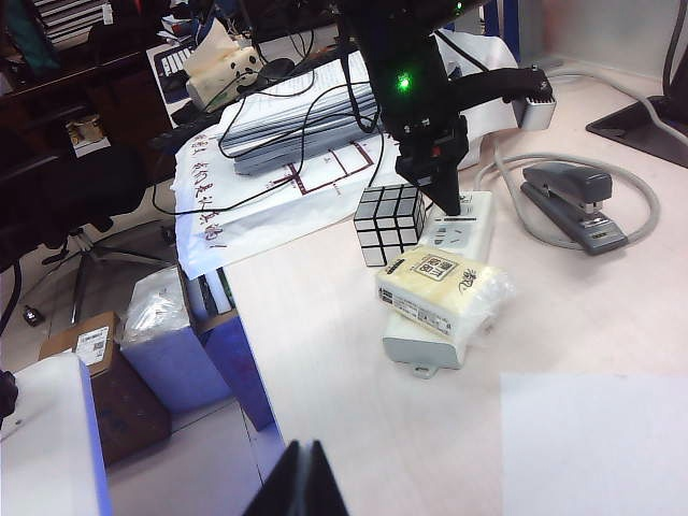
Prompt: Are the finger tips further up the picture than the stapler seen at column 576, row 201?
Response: no

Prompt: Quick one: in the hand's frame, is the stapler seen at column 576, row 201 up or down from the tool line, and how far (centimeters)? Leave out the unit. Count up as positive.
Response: -10.0

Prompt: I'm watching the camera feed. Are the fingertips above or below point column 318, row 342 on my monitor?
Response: below

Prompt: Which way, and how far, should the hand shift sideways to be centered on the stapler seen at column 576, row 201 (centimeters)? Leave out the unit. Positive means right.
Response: 19.8

